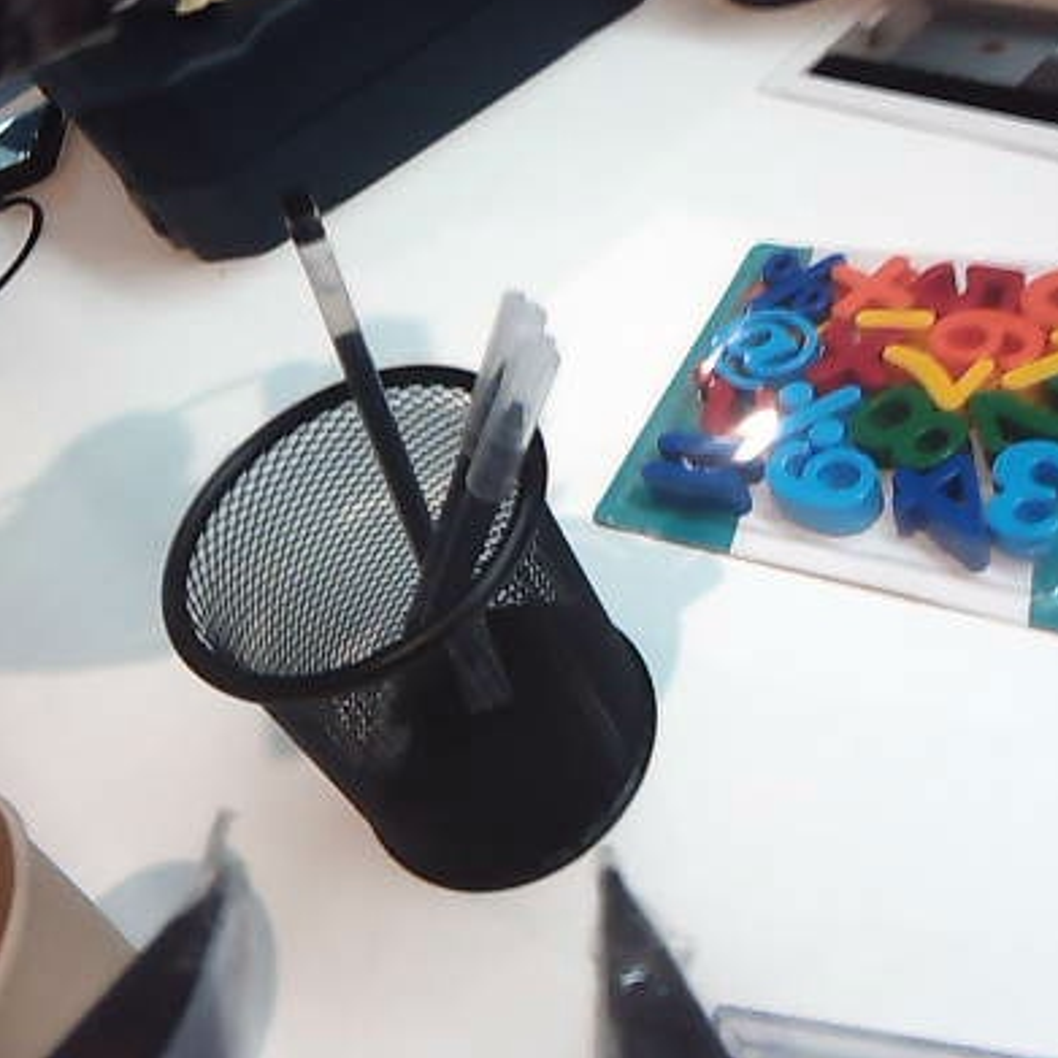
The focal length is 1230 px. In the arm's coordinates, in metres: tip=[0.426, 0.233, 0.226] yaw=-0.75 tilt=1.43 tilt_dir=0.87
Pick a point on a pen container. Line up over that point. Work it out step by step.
Pen container: pixel (288, 566)
Where the gripper would land: below the picture
Offset right in the picture ≈ -0.094 m
Offset up in the picture ≈ 0.156 m
Picture right, in the arm's axes = (cos(yaw), sin(yaw)) = (cos(-0.75), sin(-0.75)) = (0.732, -0.682)
Picture up, in the arm's axes = (-sin(yaw), cos(yaw)) = (0.682, 0.732)
Move = offset right · picture right + offset up · picture up = -0.094 · (0.732, -0.682) + 0.156 · (0.682, 0.732) = (0.038, 0.178) m
New position = tip + move = (0.426, 0.233) + (0.038, 0.178) = (0.464, 0.411) m
Distance to move = √(0.038² + 0.178²) = 0.182 m
Lined up already (within 0.02 m)? 0.182 ≥ 0.02, so no
